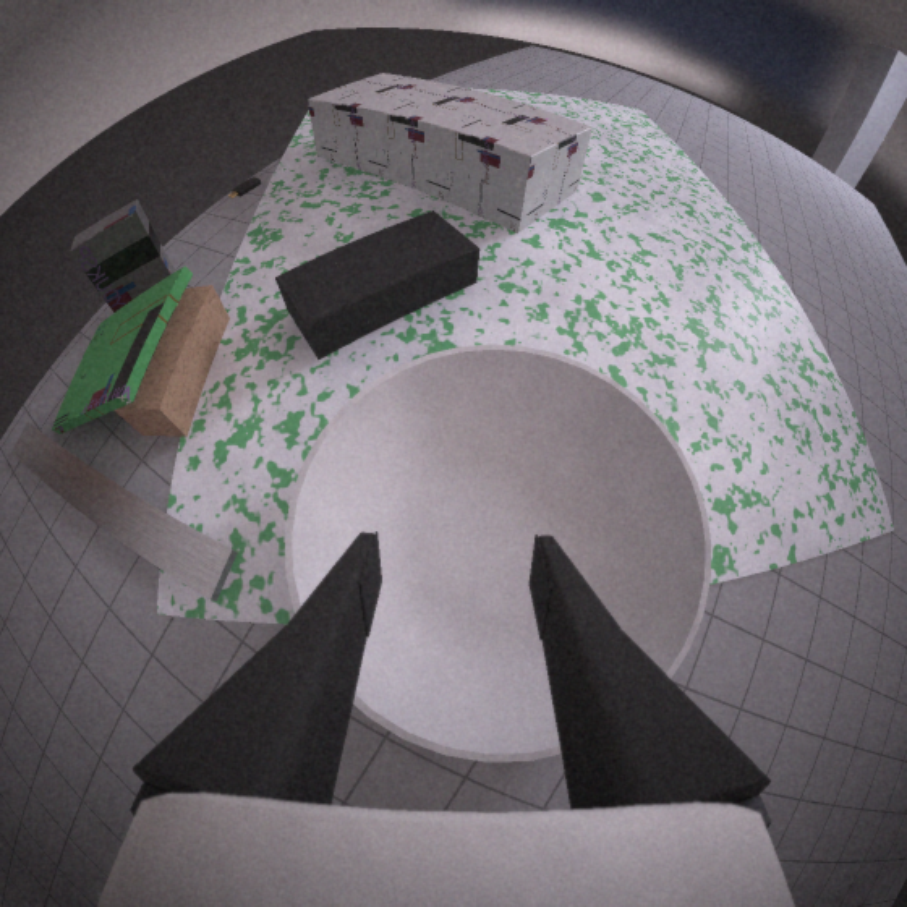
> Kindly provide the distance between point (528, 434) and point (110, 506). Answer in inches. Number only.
8.6
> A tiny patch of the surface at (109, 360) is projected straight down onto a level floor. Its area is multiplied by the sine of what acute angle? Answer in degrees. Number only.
70
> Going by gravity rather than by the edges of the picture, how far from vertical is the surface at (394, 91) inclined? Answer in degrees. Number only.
90
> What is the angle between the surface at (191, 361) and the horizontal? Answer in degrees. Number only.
90
